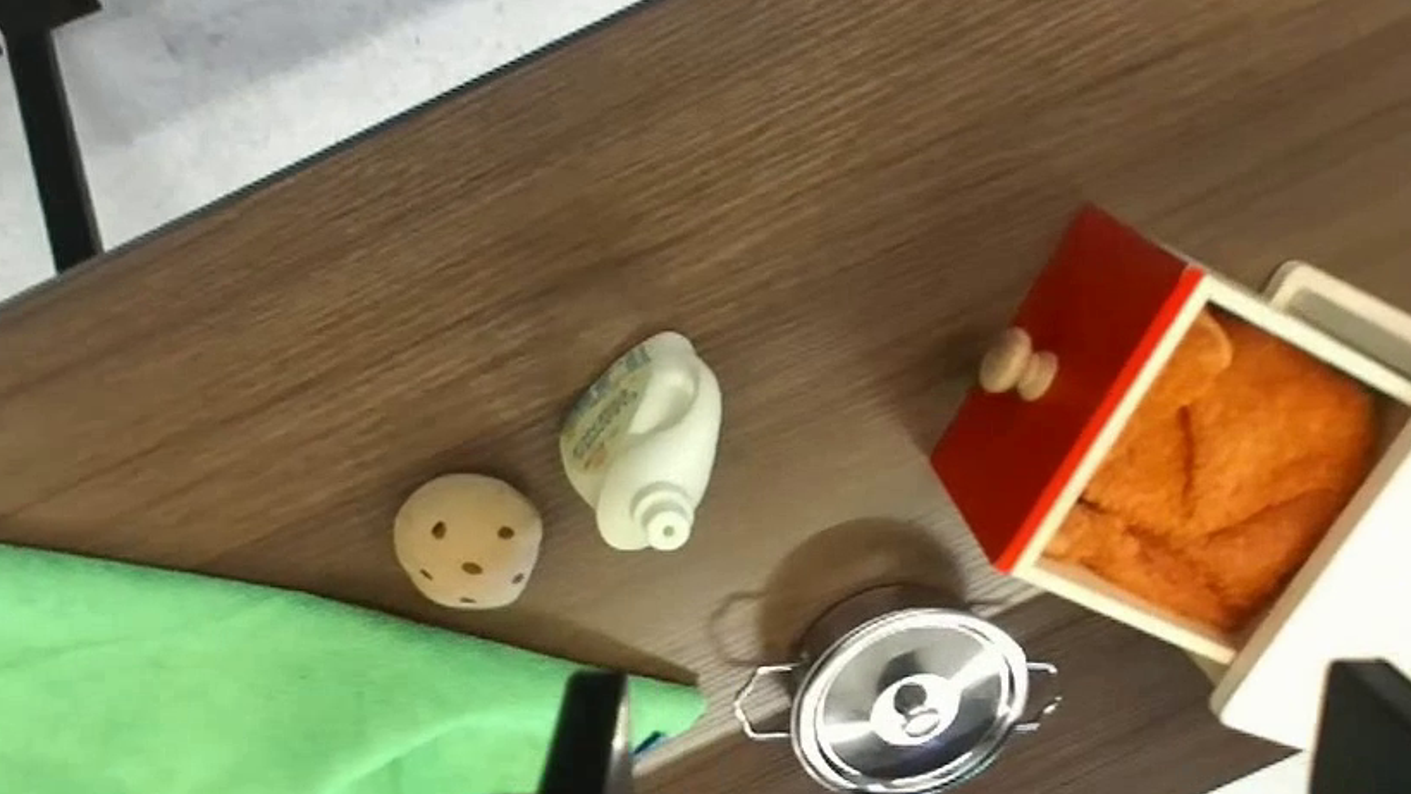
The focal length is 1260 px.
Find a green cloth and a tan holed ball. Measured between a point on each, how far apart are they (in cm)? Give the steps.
Green cloth: pixel (181, 691), depth: about 47.3 cm
Tan holed ball: pixel (468, 541), depth: about 44.0 cm
Offset across the image: about 12.8 cm
Depth offset = 47.3 - 44.0 = 3.3 cm
Distance = sqrt(offset across the image^2 + depth offset^2) = sqrt(12.8^2 + 3.3^2) = 13.2 cm
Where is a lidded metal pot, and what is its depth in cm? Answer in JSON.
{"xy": [914, 707], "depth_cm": 52.1}
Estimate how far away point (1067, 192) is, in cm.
45.4
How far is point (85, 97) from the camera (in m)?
1.008
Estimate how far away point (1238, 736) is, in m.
0.616
